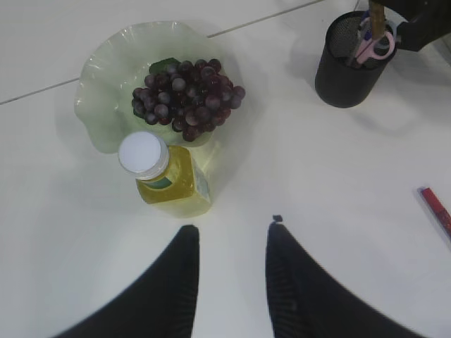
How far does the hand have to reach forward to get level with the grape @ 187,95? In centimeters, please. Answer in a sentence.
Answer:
The forward offset of the grape @ 187,95 from the gripper's fingertips along the approach axis is 36.1 cm.
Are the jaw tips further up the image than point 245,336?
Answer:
Yes.
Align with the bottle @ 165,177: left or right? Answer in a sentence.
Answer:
To reach the bottle @ 165,177, the hand has to go left.
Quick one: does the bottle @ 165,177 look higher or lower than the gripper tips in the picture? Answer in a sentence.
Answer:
In the picture, the bottle @ 165,177 appears higher than the gripper tips.
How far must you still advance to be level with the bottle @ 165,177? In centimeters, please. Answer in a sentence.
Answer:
The forward distance from the fingertips along the gripper's pointing direction to the bottle @ 165,177 is 19.6 cm.
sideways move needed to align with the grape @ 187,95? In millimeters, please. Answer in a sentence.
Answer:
Seen from the wrist camera, the grape @ 187,95 is offset from the fingertips by 57 mm left.
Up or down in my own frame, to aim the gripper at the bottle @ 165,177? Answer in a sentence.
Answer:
In gripper coordinates, pointing straight at the bottle @ 165,177 requires the gripper to move down.
